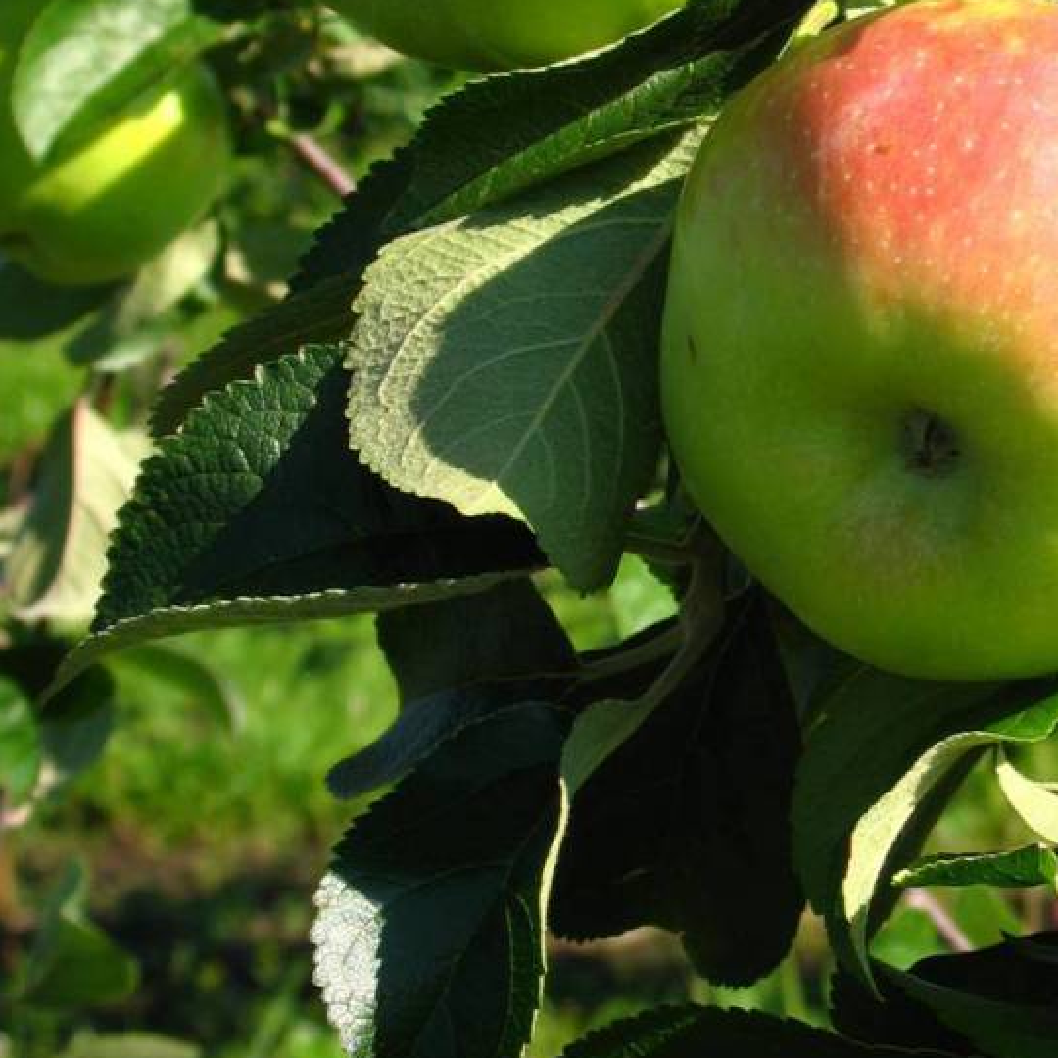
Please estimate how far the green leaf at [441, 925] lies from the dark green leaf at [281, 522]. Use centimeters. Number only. 5.4
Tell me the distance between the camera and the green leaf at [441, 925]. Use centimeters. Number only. 43.5
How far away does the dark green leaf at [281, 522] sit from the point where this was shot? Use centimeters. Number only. 44.0
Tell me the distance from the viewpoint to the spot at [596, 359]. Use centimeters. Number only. 43.5
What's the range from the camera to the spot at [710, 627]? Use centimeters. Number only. 47.6
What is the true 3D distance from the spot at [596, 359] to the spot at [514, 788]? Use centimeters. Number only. 5.7
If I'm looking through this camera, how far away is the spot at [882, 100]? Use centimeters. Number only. 41.8
